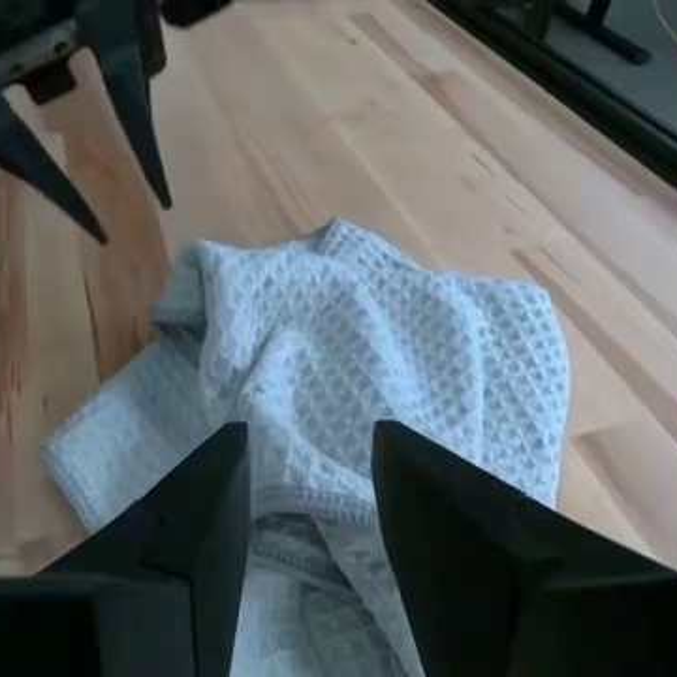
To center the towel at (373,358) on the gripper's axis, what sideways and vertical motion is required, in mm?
right: 29 millimeters, down: 25 millimeters
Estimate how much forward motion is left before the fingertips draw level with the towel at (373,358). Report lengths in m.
0.104 meters
